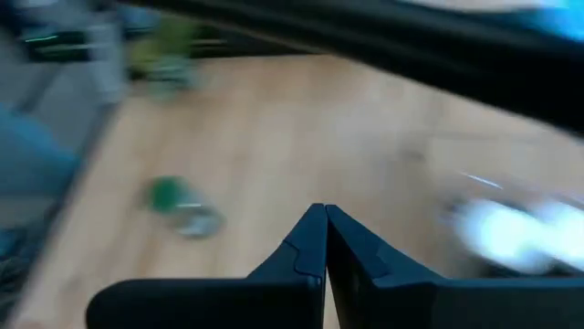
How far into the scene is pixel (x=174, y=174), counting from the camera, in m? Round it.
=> About 0.45 m.
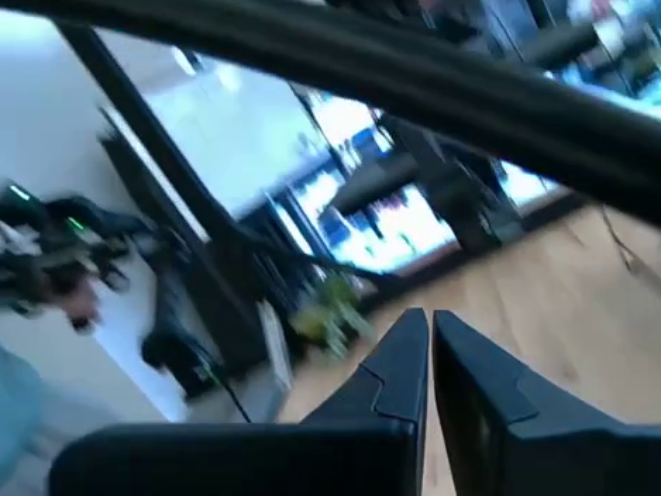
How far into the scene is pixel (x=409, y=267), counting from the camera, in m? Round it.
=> About 0.78 m.
